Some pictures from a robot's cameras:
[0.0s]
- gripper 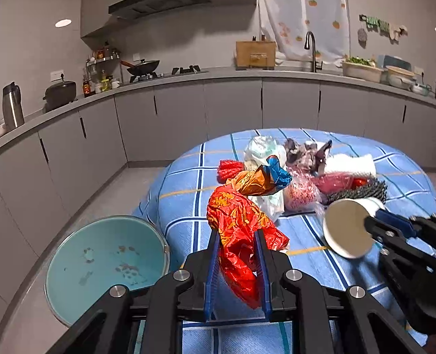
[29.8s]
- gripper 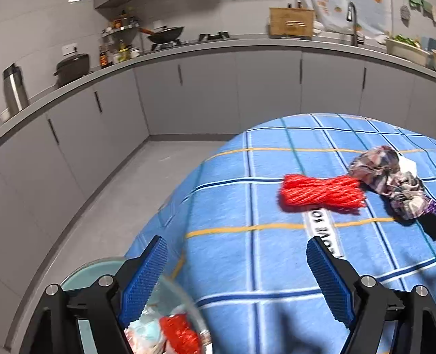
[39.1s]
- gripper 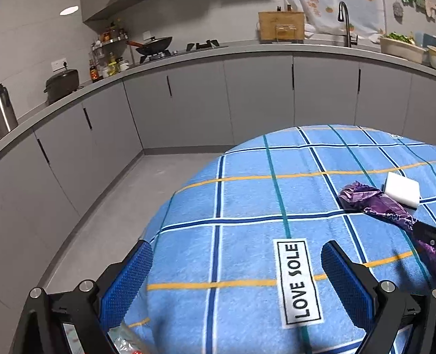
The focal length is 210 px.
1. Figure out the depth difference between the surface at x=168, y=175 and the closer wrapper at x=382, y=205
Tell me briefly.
The surface at x=168, y=175 sits 130.1 cm further back.
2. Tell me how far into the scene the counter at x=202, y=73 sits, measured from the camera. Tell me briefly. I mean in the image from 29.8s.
Approximately 132.5 cm.
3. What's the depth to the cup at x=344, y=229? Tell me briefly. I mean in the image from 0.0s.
Estimated at 20.5 cm.
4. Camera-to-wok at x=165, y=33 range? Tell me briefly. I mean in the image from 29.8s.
135.3 cm, roughly.
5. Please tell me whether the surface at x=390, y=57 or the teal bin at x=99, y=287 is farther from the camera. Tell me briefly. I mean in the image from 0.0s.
The surface at x=390, y=57, it's more distant.
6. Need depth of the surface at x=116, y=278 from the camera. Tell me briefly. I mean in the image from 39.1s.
Somewhere near 7.4 cm.
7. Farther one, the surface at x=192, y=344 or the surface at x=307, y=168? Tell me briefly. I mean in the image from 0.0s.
The surface at x=307, y=168 lies farther out.
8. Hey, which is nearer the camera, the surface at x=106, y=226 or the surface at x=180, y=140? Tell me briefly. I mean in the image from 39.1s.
It's the surface at x=106, y=226.
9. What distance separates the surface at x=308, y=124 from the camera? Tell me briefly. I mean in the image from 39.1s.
About 126.9 cm from the camera.
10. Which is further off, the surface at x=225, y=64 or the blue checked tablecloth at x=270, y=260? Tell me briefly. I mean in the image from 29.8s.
The surface at x=225, y=64 is deeper.
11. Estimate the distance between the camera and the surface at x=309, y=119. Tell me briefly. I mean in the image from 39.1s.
124.3 cm.
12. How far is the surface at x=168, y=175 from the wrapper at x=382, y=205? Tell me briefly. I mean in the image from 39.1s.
142.0 cm or so.
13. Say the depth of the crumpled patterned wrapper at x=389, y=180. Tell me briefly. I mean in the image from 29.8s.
About 22.3 cm from the camera.
